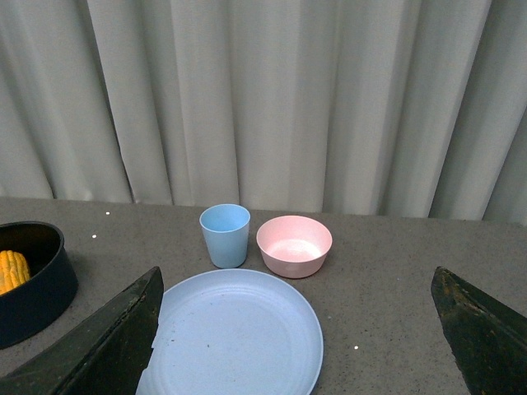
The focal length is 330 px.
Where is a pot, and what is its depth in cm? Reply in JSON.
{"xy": [37, 288], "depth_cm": 40.8}
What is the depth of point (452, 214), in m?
0.673
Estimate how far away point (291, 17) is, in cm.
48.9
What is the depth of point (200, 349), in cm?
39.6
